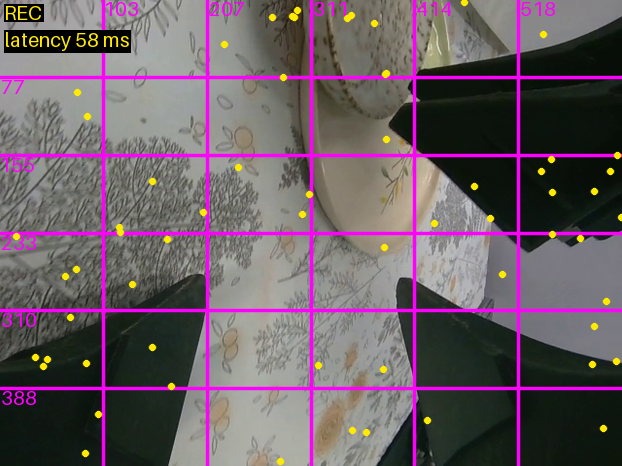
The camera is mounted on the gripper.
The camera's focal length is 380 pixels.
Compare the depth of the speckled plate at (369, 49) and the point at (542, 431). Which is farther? speckled plate at (369, 49)
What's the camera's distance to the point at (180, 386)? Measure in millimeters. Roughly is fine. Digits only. 119
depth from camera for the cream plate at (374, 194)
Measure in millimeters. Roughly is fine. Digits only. 266
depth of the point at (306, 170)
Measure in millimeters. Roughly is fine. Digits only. 214
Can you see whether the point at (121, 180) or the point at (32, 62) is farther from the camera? point at (121, 180)
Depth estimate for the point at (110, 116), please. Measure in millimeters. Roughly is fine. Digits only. 126
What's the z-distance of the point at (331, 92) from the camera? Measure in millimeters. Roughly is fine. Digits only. 191
